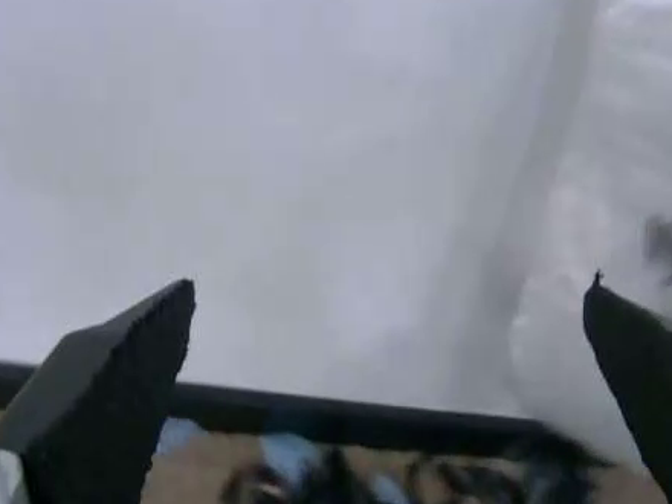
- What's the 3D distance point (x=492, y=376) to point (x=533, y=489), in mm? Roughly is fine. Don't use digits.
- One hundred nineteen millimetres
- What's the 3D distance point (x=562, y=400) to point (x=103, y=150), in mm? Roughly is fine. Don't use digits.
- Three hundred four millimetres
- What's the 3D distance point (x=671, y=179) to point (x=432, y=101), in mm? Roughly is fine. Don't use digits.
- One hundred twenty-eight millimetres
